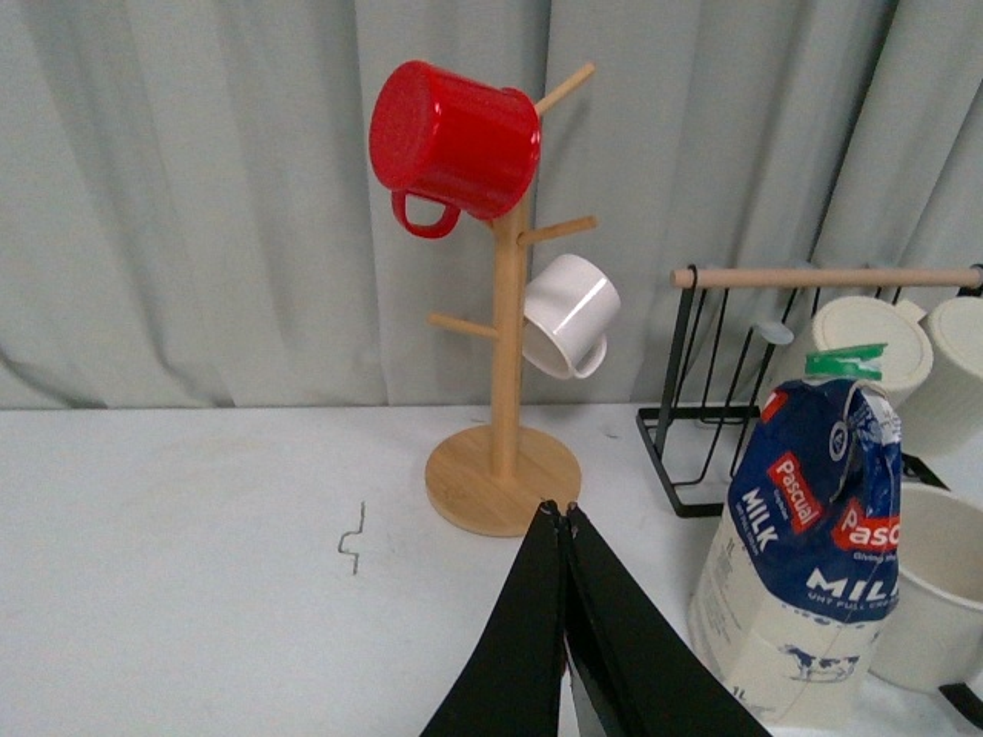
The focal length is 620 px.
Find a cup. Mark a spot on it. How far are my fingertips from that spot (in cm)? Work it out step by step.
Where the fingertips would meet: pixel (545, 507), depth ≈ 10.2 cm
Cup: pixel (452, 138), depth ≈ 30.6 cm
Ahead = object depth - fingertip depth = 30.6 - 10.2 = 20.4 cm
Right of the fingertips ≈ -2.8 cm
Down from the fingertips ≈ -14.1 cm
Distance = √(ahead² + right² + down²) = √(20.4² + (-2.8)² + (-14.1)²) = 25.0 cm
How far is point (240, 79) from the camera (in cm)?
40.2
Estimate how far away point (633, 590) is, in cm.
7.8
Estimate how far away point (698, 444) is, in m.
0.553
